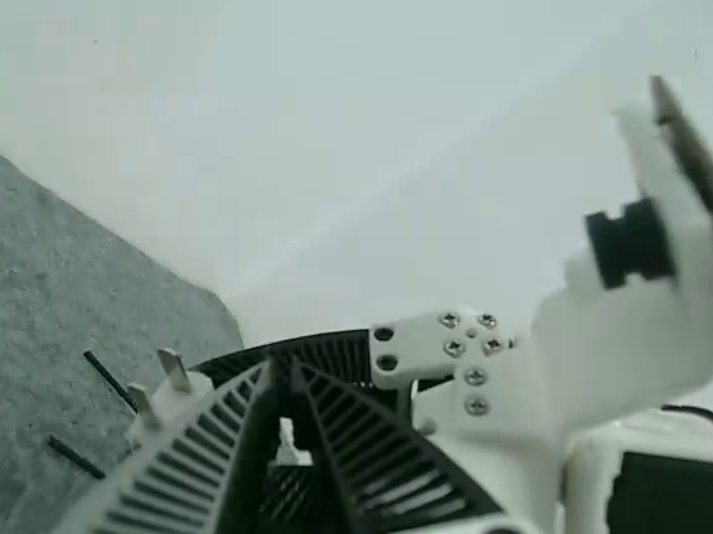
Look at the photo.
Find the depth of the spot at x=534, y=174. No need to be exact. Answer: 0.68 m
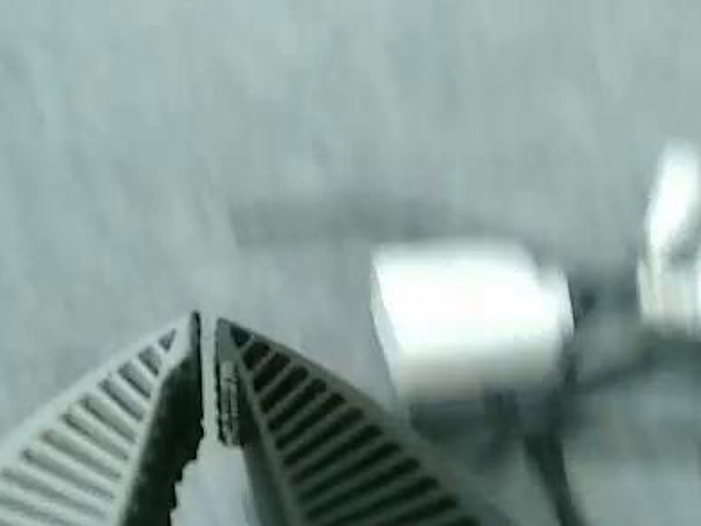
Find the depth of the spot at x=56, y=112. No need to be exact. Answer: 0.30 m
